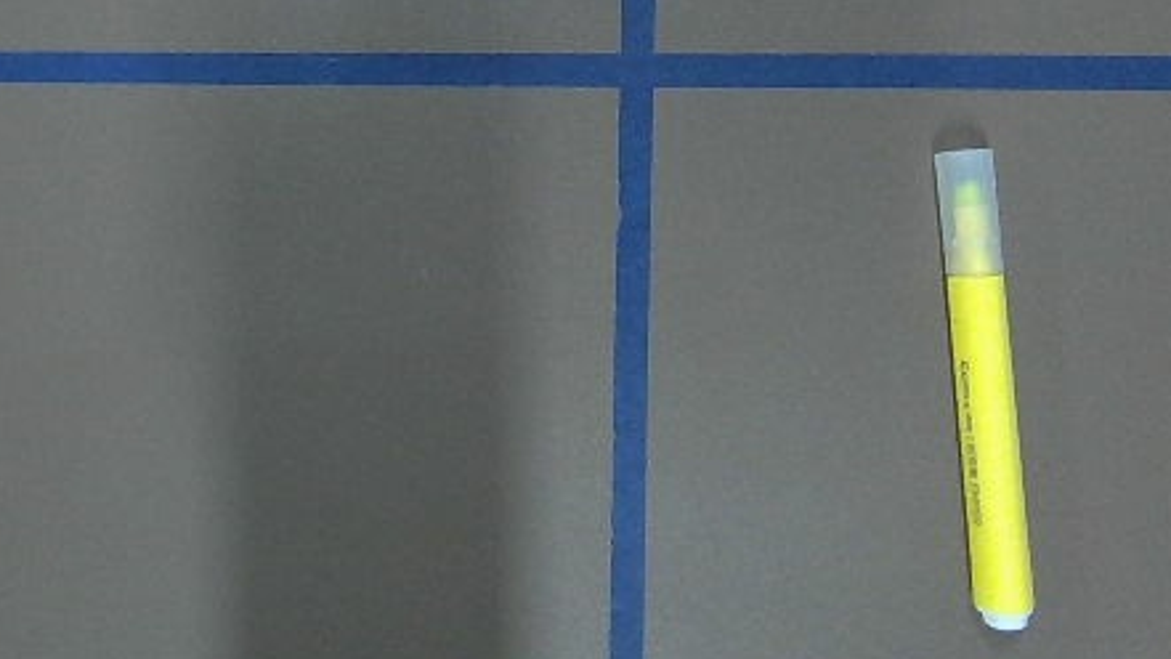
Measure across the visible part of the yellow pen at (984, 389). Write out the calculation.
Real size ≈ 13.4 cm
Edge pixels: (963, 149), (1006, 631)
Size in the image = √((1006 − 963)² + (631 − 149)²) = 484 px
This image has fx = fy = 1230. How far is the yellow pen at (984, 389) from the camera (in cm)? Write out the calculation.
Distance = focal length × real size ÷ size in the image = 1230 × 13.4 ÷ 484 = 34.1 cm
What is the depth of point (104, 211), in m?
0.388
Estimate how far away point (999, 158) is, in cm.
35.5
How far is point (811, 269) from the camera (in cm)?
36.1
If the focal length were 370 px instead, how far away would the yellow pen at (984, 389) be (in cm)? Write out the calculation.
Distance = focal length × real size ÷ size in the image = 370 × 13.4 ÷ 484 = 10.2 cm
